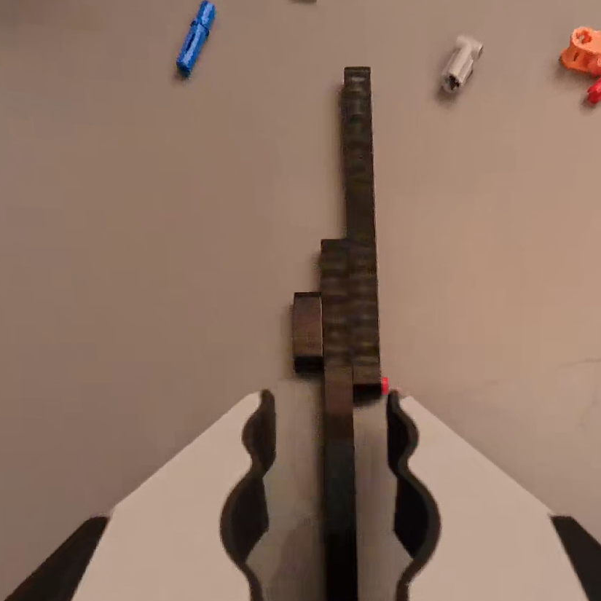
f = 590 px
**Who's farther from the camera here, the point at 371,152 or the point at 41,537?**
My answer is the point at 371,152.

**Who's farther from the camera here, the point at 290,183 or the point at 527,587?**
My answer is the point at 290,183.

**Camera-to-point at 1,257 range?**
It's roughly 18.8 cm from the lens.

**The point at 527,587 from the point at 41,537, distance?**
My estimate is 13.2 cm.

